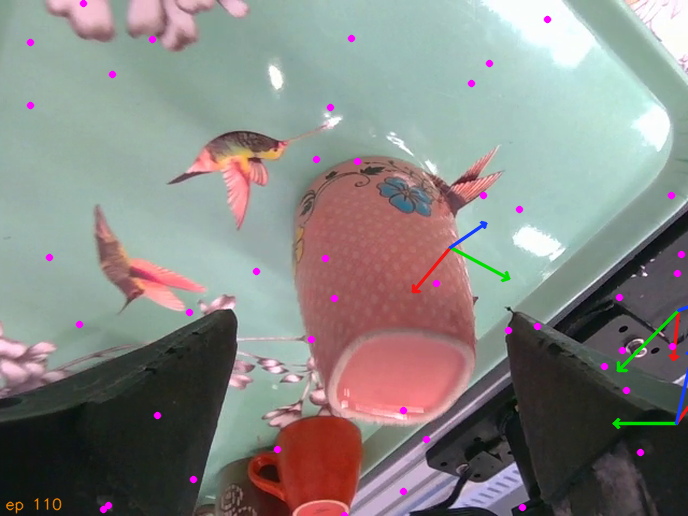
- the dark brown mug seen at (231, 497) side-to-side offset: 4 inches left
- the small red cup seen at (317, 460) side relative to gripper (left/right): left
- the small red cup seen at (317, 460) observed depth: 12 inches
